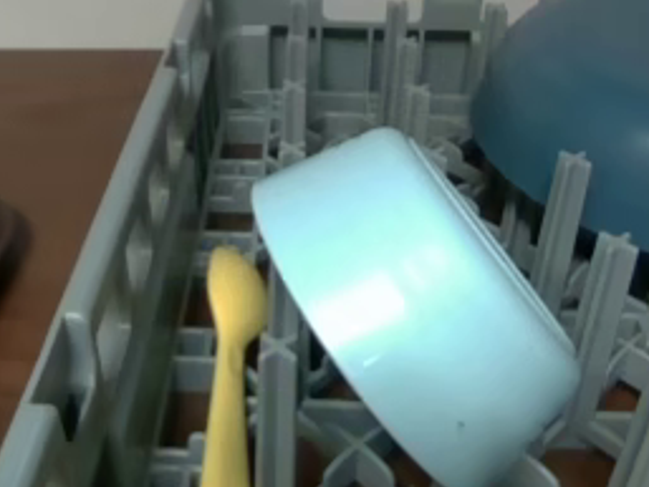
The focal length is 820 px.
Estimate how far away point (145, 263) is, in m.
0.285
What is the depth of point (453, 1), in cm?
47.7
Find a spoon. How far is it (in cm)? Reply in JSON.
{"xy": [236, 286], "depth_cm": 32.5}
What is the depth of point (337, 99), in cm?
50.8
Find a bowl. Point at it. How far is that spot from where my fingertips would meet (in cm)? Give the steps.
Where the fingertips would meet: pixel (273, 466), depth ≈ 9.5 cm
Bowl: pixel (430, 321), depth ≈ 20.7 cm
Ahead = object depth − fingertip depth = 20.7 − 9.5 = 11.2 cm
Right of the fingertips ≈ 3.9 cm
Down from the fingertips ≈ 0.4 cm
Total distance = √(ahead² + right² + down²) = √(11.2² + 3.9² + 0.4²) = 11.9 cm
